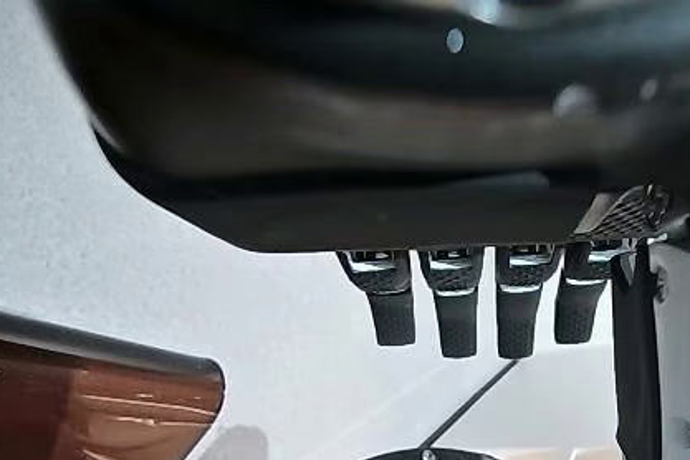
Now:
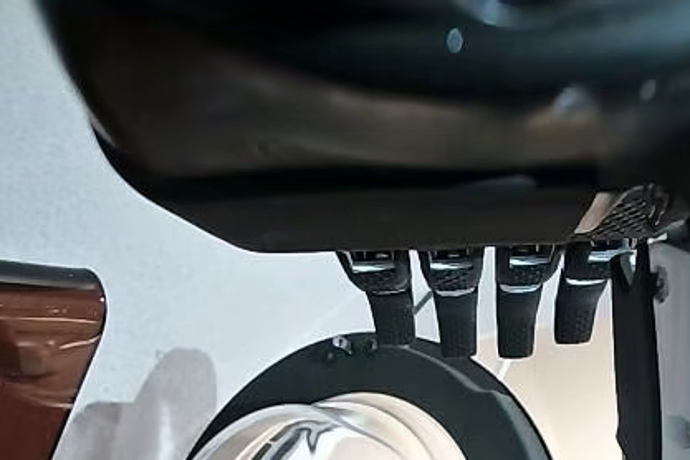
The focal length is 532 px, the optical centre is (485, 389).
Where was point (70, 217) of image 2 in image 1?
[172, 288]
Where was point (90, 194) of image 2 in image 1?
[195, 269]
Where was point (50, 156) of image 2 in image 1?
[168, 230]
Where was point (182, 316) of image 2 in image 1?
[250, 394]
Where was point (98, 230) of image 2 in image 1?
[194, 303]
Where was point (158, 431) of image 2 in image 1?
out of view
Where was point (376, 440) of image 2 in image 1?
out of view
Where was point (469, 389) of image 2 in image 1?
out of view
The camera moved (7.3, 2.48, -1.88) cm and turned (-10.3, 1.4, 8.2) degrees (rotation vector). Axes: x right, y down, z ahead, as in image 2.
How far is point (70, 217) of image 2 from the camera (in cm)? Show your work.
In image 1: (172, 288)
Lens distortion: small
With the camera's turn undone = (172, 288) rotated by (10.3, -1.4, -8.2) degrees = (121, 233)
Shift in x = 121 − 70 = 51 px
Pixels from centre = 121 − 485 = -364 px
Depth = (focal length × move right − pixels from centre × move ahead) / shift = (532 × 7.3 − (-364) × (-1.88)) / 51 = (3883.6 − 684.32) / 51 = 3199.28 / 51 = 62.7 cm
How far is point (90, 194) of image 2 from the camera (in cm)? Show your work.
In image 1: (195, 269)
Lens distortion: small
With the camera's turn undone = (195, 269) rotated by (10.3, -1.4, -8.2) degrees = (140, 209)
Shift in x = 140 − 90 = 50 px
Pixels from centre = 140 − 485 = -345 px
Depth = (focal length × move right − pixels from centre × move ahead) / shift = (532 × 7.3 − (-345) × (-1.88)) / 50 = (3883.6 − 648.6) / 50 = 3235 / 50 = 64.7 cm
